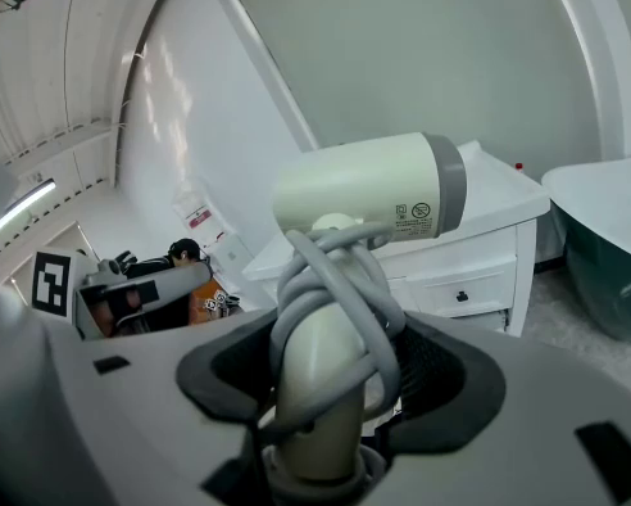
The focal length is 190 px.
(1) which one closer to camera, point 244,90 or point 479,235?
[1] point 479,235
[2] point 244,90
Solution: [1] point 479,235
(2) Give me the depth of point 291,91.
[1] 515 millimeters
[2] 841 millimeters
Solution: [2] 841 millimeters
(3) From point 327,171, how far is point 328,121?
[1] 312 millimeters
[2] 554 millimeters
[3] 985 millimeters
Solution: [3] 985 millimeters
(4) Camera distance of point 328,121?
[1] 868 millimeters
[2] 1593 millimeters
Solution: [1] 868 millimeters
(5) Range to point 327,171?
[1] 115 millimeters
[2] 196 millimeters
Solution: [1] 115 millimeters
